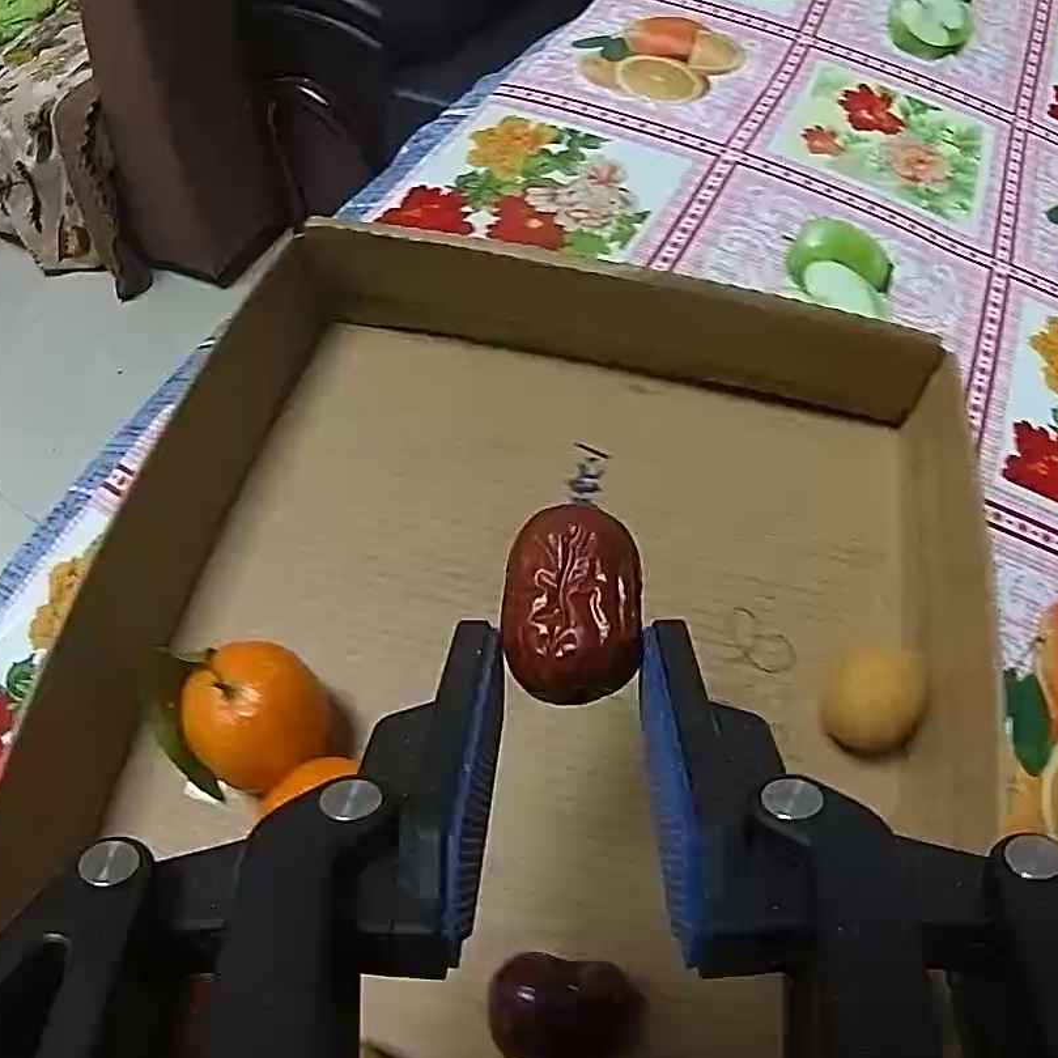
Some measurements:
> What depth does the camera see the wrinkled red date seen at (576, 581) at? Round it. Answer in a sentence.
The wrinkled red date seen at (576, 581) sits about 12 cm away.
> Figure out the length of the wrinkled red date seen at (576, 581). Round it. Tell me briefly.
3 cm or so.
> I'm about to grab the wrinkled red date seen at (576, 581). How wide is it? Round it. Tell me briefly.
Looks like 2 cm.
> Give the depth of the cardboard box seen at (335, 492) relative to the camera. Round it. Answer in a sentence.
The cardboard box seen at (335, 492) sits about 22 cm away.
